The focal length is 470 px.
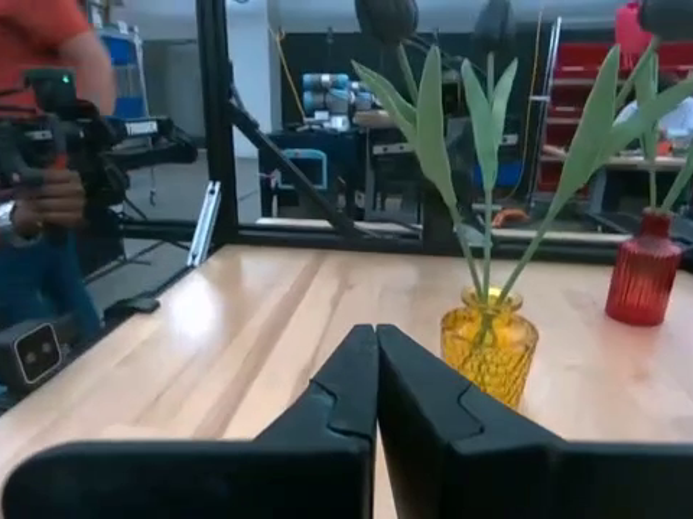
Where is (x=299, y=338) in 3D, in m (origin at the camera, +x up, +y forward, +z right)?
(-0.084, 0.496, -0.050)

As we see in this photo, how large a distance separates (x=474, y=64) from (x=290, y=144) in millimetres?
2471

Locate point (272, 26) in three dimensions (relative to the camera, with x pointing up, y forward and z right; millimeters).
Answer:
(2287, 4558, -730)

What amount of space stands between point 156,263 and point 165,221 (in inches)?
99.52

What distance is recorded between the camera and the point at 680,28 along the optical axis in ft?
0.853

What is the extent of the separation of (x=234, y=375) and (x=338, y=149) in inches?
95.58

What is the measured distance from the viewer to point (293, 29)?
4.509 meters

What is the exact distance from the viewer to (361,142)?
8.733ft

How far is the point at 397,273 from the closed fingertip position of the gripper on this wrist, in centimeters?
57.5

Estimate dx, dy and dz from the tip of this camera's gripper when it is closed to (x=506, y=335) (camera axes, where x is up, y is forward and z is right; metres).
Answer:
(-0.036, 0.231, 0.108)

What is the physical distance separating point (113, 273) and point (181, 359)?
9.504ft

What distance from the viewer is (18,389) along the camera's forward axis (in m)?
0.384

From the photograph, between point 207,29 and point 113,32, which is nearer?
point 207,29

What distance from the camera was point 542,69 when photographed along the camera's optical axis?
393.7 cm

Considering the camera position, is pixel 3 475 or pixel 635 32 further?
pixel 635 32

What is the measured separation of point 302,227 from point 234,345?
385 mm

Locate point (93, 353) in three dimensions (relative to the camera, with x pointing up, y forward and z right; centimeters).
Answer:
(-9.4, 45.6, -25.2)

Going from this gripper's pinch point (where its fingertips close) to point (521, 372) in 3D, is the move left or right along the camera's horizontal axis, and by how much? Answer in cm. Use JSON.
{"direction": "right", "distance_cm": 12.2}

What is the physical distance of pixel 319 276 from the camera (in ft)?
2.180

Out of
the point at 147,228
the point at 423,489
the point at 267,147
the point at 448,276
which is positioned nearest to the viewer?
the point at 423,489

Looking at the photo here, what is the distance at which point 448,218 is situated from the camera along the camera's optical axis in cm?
74.0

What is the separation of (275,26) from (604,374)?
4.838m

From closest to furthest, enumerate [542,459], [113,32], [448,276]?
[542,459], [448,276], [113,32]

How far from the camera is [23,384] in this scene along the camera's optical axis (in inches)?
15.09

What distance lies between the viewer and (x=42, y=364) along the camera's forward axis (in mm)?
401

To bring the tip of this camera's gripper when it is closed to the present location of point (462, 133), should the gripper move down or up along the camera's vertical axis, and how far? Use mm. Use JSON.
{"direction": "up", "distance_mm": 163}

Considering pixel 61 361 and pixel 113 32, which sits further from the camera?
pixel 113 32
